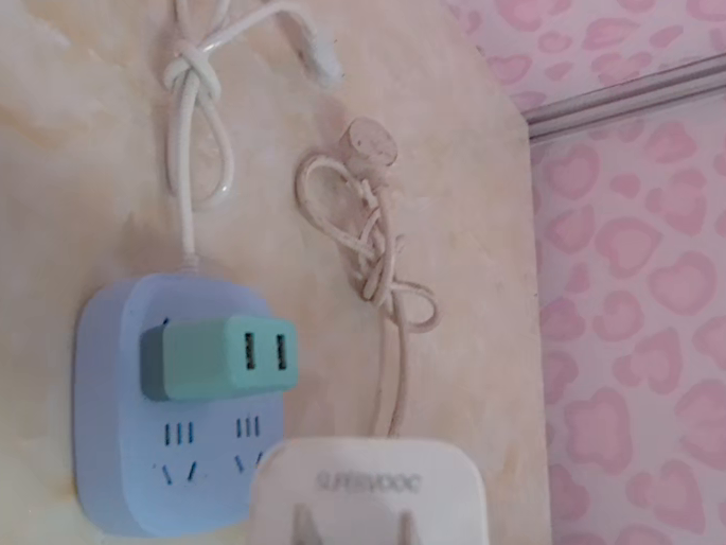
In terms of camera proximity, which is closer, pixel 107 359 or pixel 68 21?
pixel 107 359

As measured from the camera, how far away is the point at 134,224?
1.036 feet

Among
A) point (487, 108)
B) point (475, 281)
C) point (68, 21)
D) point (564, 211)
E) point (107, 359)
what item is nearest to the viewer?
point (107, 359)

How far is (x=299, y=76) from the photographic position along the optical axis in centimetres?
45.5

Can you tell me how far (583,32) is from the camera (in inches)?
30.76

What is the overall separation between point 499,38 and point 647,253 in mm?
288

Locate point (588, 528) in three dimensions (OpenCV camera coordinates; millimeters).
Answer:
(245, 259, 779)

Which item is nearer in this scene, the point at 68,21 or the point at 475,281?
the point at 68,21

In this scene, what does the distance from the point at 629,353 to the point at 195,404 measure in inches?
24.96

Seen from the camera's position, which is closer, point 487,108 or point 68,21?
point 68,21

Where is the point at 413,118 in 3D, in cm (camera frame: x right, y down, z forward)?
(4.2, -12.3, 59.8)

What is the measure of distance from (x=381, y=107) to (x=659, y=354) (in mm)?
448

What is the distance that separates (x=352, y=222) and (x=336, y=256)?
0.03m

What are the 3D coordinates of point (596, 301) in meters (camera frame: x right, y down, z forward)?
(0.275, 0.031, 0.842)

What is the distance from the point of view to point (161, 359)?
264 millimetres

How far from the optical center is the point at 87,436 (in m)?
0.27

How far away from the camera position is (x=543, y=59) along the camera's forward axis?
2.704 ft

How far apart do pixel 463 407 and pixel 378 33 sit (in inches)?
11.54

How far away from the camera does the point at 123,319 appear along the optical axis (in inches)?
10.53

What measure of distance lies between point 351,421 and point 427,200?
215 mm

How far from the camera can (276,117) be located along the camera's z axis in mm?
425

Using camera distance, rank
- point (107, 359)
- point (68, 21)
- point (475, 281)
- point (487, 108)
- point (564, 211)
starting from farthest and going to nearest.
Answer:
point (564, 211)
point (487, 108)
point (475, 281)
point (68, 21)
point (107, 359)

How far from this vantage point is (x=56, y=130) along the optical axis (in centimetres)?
28.8
